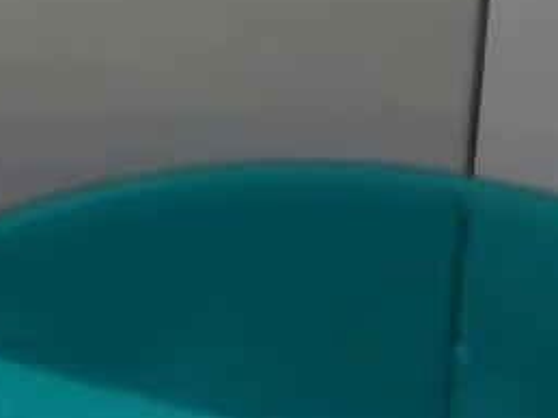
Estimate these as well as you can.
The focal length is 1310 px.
**Question:** In the actual world, point (24, 115) is how far from point (190, 128), in cm?
**Answer:** About 7.0cm, straight-line.

**Question:** What's the z-distance of point (479, 113) from the camera, in cm?
**Answer:** Roughly 47.6cm.

**Question:** Say the depth of point (201, 123). [cm]
**Answer:** That's 51.4cm.

**Question:** Compute the depth of point (190, 128) in camera coordinates. [cm]
**Answer:** Around 51.6cm.

**Question:** Please report the distance between the lens and point (543, 57). [cm]
**Answer:** Depth: 45.6cm.

**Question:** For this image, determine the depth of point (520, 93). [cm]
**Answer:** 46.6cm.

